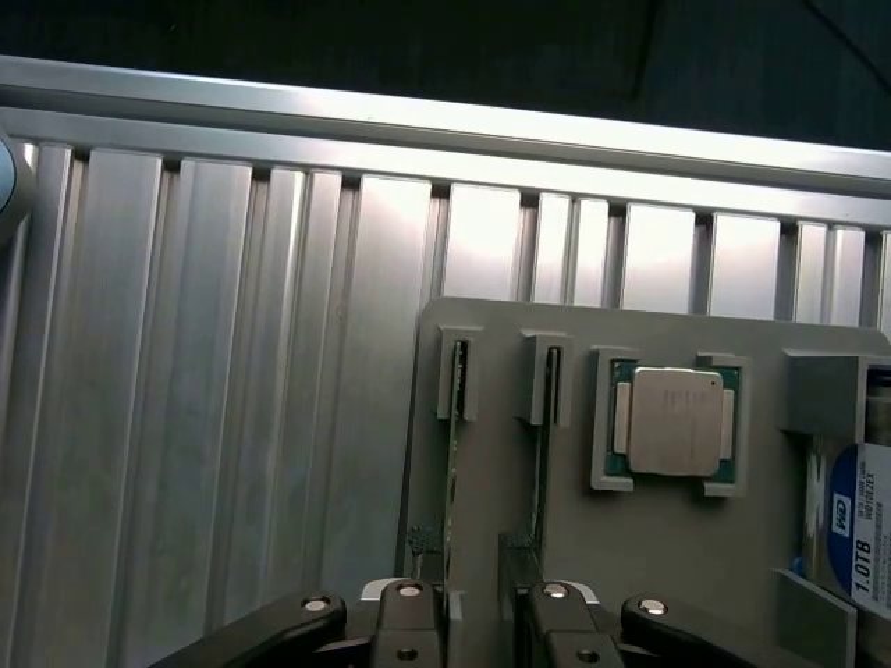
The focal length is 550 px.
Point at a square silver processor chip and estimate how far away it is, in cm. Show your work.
Position in the image: (675, 402)
Opposite edges: (673, 475), (677, 370)
Span in the image = √((677 − 673)² + (475 − 370)²) = 105 px
Actual span ≈ 4.3 cm
Depth = focal length × actual span / span in the image = 550 × 4.3 / 105 = 22.5 cm
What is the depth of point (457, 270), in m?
0.24
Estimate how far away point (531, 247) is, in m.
0.24
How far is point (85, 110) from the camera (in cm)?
23.9
